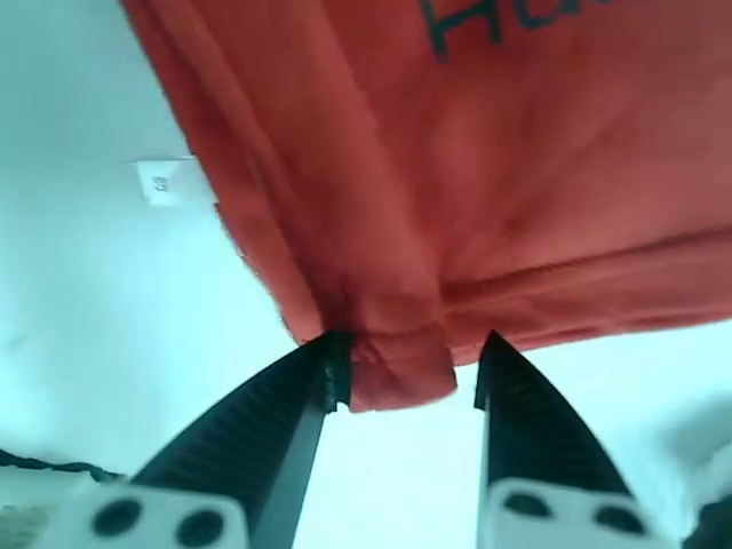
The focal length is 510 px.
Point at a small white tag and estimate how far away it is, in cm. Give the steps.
Pixel: (174, 182)
Endpoints: (174, 159), (177, 204)
Span in pixels = √((177 - 174)² + (204 - 159)²) = 45 px
Actual span ≈ 1.4 cm
Distance = focal length × actual span / span in pixels = 510 × 1.4 / 45 = 15.9 cm
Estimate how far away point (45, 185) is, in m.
0.161
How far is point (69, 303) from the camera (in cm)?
18.0
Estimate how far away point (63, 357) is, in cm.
18.9
